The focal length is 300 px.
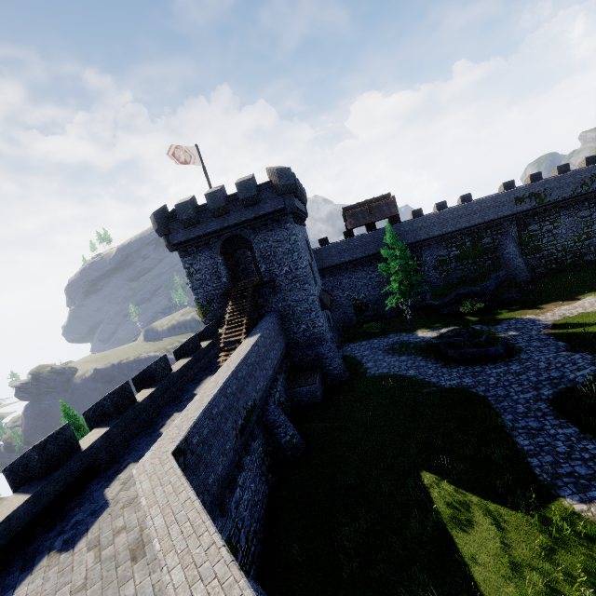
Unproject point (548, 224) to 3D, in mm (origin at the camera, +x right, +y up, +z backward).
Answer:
(28082, 8180, -33344)

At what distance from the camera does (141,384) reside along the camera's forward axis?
14992 mm

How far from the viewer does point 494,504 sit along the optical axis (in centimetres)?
1109

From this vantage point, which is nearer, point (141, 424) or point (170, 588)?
point (170, 588)

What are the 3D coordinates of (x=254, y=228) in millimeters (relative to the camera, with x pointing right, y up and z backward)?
(-3367, 5395, -23172)

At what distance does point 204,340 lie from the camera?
69.7 ft

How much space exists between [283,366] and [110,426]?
12602mm

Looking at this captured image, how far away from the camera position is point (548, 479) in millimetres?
11258

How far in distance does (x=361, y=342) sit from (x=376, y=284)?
31.2ft

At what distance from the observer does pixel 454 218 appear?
33906 millimetres

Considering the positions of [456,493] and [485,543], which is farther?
[456,493]

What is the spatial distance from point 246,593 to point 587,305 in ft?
102

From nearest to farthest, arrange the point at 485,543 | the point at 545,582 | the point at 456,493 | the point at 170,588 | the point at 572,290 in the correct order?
the point at 170,588 → the point at 545,582 → the point at 485,543 → the point at 456,493 → the point at 572,290

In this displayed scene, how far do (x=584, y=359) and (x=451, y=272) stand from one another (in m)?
21.1

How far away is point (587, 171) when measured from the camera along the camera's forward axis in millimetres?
31422

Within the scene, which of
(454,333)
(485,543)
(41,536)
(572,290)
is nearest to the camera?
(41,536)

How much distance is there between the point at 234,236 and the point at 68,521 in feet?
64.9

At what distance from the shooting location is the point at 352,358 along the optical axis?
90.3ft

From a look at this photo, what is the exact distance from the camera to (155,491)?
6.98 meters

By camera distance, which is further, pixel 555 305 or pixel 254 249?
pixel 555 305

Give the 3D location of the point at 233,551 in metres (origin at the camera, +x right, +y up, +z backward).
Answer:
(-2.33, -9.13, -10.72)

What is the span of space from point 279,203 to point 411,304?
74.5ft

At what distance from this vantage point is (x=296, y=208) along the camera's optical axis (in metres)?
24.0
